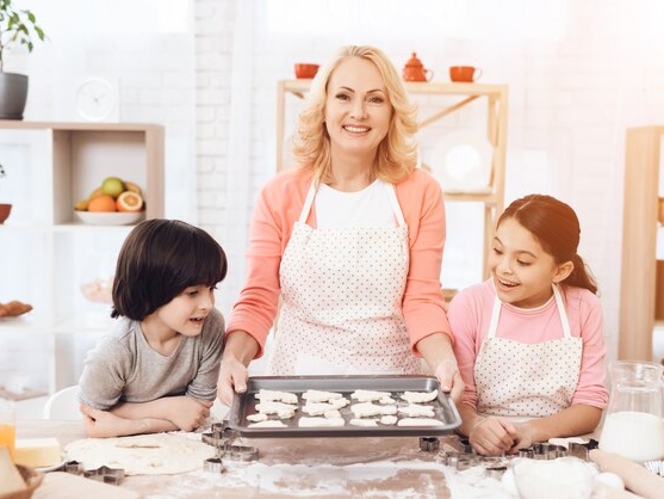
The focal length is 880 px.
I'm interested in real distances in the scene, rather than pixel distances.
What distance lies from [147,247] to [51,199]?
2.11 metres

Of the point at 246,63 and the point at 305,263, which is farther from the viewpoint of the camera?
the point at 246,63

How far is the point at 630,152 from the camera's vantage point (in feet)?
14.8

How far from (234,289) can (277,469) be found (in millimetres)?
2807

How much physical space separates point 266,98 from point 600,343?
8.67ft

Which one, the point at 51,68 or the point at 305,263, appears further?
the point at 51,68

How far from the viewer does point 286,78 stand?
4530mm

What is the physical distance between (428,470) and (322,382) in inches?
16.0

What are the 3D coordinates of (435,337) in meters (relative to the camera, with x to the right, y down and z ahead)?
(0.27, 0.23, 2.33)

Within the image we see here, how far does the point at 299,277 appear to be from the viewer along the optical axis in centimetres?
251

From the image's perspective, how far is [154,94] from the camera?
179 inches

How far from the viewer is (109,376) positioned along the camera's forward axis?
2080 millimetres

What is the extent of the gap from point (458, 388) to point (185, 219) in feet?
9.29

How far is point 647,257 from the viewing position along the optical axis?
4359mm

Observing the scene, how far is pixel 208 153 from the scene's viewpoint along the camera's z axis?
457cm

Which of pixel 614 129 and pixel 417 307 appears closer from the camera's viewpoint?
pixel 417 307

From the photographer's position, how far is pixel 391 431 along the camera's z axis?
172 centimetres

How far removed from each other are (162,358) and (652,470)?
1.13 metres

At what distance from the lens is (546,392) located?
2.32 m

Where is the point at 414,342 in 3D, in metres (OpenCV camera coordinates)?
(0.22, 0.25, 2.38)

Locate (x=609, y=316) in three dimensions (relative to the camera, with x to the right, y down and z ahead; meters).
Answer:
(1.47, 0.36, 4.63)
